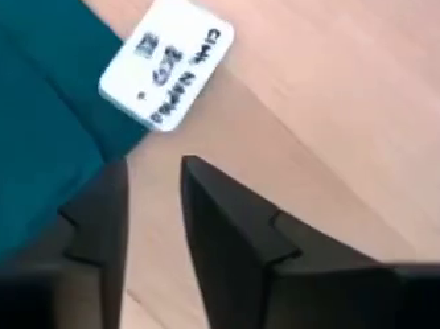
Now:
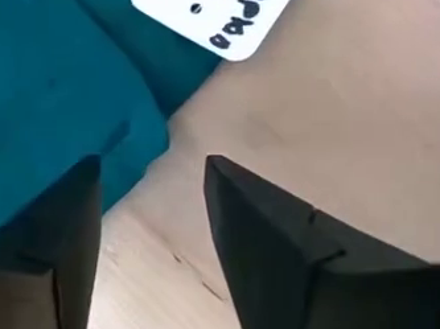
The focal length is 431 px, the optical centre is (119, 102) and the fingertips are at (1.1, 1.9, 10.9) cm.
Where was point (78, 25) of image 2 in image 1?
[49, 102]
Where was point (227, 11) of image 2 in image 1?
[161, 99]
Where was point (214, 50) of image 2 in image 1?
[152, 124]
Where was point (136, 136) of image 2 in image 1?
[84, 182]
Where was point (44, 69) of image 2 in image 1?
[20, 130]
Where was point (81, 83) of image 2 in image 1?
[47, 142]
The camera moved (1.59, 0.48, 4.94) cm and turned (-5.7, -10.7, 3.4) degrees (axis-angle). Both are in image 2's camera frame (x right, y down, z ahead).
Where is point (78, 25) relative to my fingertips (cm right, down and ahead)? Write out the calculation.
Match in image 1: (49, 102)
Lens distortion: small
With the camera's turn undone = (49, 102) rotated by (5.7, 10.7, -3.4) degrees = (129, 61)
Shift in x = 129 - 78 = 51 px
Pixels from centre = 129 - 119 = 10 px
Depth = (focal length × move right - pixels from centre × move ahead) / shift = (431 × 1.59 - 10 × 4.94) / 51 = (685.29 - 49.4) / 51 = 635.89 / 51 = 12.5 cm
Right of the camera = (x - centre x) × depth / focal length = (78 - 119) × 12.5 / 431 = -1.2 cm
Down from the camera = (y - centre y) × depth / focal length = (25 - 102) × 12.5 / 431 = -2.2 cm
From the fingertips = (right, down, depth) - fingertips = (-1.2, -2.2, 12.5) - (1.1, 1.9, 10.9) = (-2.3, -4.1, 1.6) cm
Is that point where the fingertips would close? no
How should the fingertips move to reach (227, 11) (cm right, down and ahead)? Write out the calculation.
Match in image 1: (161, 99)
Lens distortion: small
With the camera's turn undone = (161, 99) rotated by (5.7, 10.7, -3.4) degrees = (244, 50)
Shift in y = 50 - 11 = 39 px
Pixels from centre = 50 - 102 = -52 px
Depth = (focal length × move down - pixels from centre × move ahead) / shift = (431 × 0.48 - (-52) × 4.94) / 39 = (206.88 - (-256.88)) / 39 = 463.76 / 39 = 11.9 cm
Right of the camera = (x - centre x) × depth / focal length = (227 - 119) × 11.9 / 431 = 3.0 cm
Down from the camera = (y - centre y) × depth / focal length = (11 - 102) × 11.9 / 431 = -2.5 cm
From the fingertips = (right, down, depth) - fingertips = (3.0, -2.5, 11.9) - (1.1, 1.9, 10.9) = (1.9, -4.4, 1.0) cm
Is that point where the fingertips would close? no
